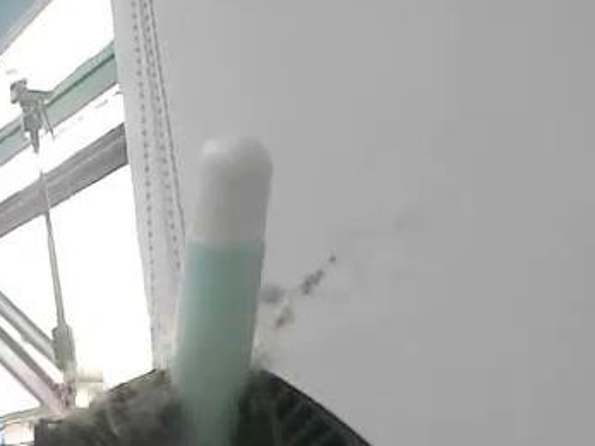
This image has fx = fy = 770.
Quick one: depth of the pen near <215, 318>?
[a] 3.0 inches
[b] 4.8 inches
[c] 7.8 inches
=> b
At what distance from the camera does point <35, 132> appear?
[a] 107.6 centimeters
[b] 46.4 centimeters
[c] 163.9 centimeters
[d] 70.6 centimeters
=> a
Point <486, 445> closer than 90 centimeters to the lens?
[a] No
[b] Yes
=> b
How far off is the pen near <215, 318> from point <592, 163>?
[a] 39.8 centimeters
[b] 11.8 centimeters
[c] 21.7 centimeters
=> a
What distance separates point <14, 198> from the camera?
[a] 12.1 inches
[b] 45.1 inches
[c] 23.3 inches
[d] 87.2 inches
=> b
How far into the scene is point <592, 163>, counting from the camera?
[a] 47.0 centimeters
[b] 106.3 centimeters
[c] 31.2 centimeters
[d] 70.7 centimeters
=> a
